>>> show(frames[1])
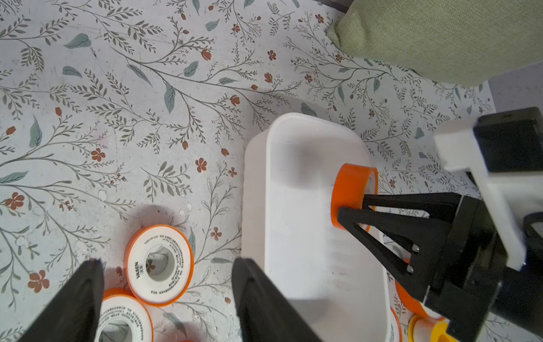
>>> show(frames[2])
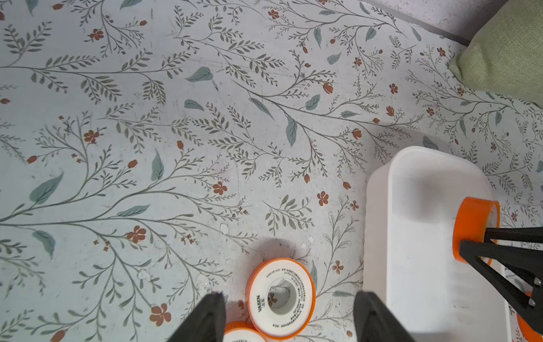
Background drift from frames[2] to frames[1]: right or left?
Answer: left
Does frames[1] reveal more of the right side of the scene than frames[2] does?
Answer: yes
